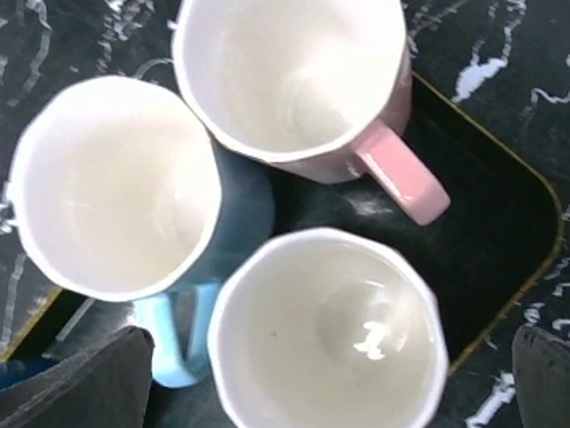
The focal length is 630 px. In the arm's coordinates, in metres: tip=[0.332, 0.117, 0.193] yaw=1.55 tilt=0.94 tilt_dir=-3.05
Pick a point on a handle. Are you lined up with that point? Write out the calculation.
Handle: at (389, 161)
Going straight down, the gripper lands at: (390, 324)
Gap right in the image ≈ 0.009 m
Gap up in the image ≈ 0.060 m
Image right, in the arm's axes = (cos(yaw), sin(yaw)) = (cos(1.55), sin(1.55)) = (0.021, 1.000)
Image up, in the arm's axes = (-sin(yaw), cos(yaw)) = (-1.000, 0.021)
Move = gap right × image right + gap up × image up = 0.009 × (0.021, 1.000) + 0.060 × (-1.000, 0.021) = (-0.060, 0.010) m
Target = tip + move = (0.332, 0.117) + (-0.060, 0.010) = (0.272, 0.127) m
Distance to move = √((-0.060)² + 0.010²) = 0.061 m
Lined up (within 0.02 m)? 0.061 ≥ 0.02, so no
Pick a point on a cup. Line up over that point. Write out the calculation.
Cup: at (290, 45)
Going straight down, the gripper lands at: (390, 324)
Gap right in the image ≈ -0.040 m
Gap up in the image ≈ 0.126 m
Image right, in the arm's axes = (cos(yaw), sin(yaw)) = (cos(1.55), sin(1.55)) = (0.021, 1.000)
Image up, in the arm's axes = (-sin(yaw), cos(yaw)) = (-1.000, 0.021)
Move = gap right × image right + gap up × image up = -0.040 × (0.021, 1.000) + 0.126 × (-1.000, 0.021) = (-0.127, -0.037) m
Target = tip + move = (0.332, 0.117) + (-0.127, -0.037) = (0.205, 0.080) m
Distance to move = √((-0.127)² + (-0.037)²) = 0.132 m
Already lined up (within 0.02 m)? 0.132 ≥ 0.02, so no
